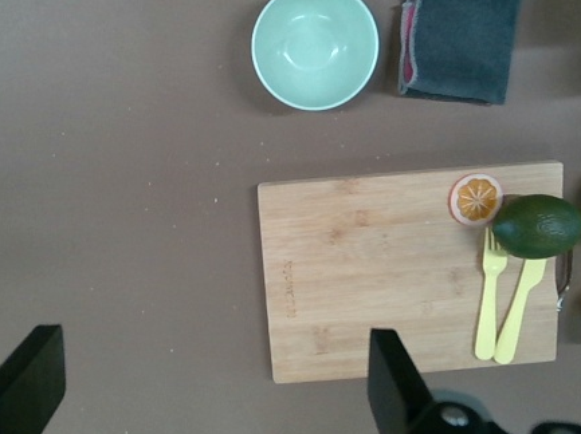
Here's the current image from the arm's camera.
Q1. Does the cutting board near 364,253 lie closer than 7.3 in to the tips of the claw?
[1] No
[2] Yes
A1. 1

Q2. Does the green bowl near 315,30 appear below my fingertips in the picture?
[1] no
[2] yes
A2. 1

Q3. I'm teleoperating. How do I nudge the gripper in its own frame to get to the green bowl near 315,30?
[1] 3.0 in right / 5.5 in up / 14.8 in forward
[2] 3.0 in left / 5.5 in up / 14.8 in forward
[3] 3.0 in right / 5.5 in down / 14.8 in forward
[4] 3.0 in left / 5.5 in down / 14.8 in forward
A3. 1

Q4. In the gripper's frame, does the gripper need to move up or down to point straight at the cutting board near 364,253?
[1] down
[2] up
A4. 1

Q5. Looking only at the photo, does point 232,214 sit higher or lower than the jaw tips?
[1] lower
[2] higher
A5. 2

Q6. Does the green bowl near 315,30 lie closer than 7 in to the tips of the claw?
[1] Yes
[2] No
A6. 2

